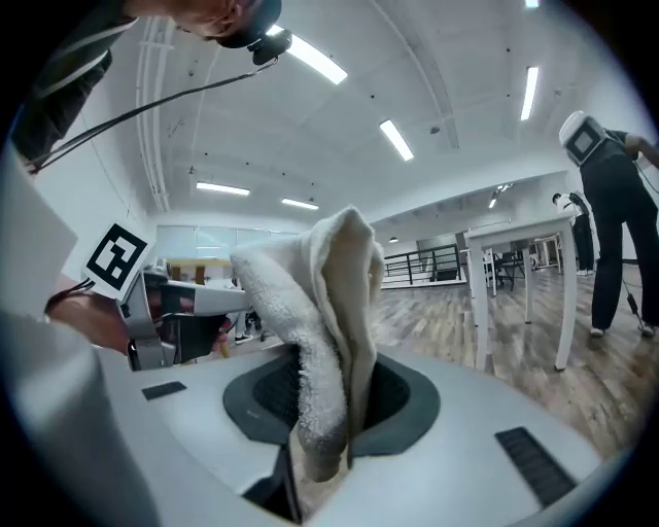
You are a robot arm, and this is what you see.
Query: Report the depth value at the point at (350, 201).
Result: 5.14 m
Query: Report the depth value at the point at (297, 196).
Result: 4.83 m
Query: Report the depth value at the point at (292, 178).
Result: 4.16 m
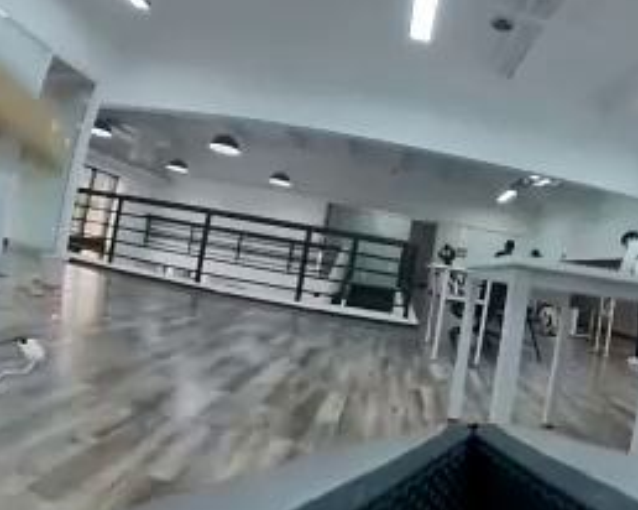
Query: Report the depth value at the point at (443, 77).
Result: 4.23 m
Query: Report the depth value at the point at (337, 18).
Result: 4.30 m
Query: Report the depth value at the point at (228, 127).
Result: 5.80 m
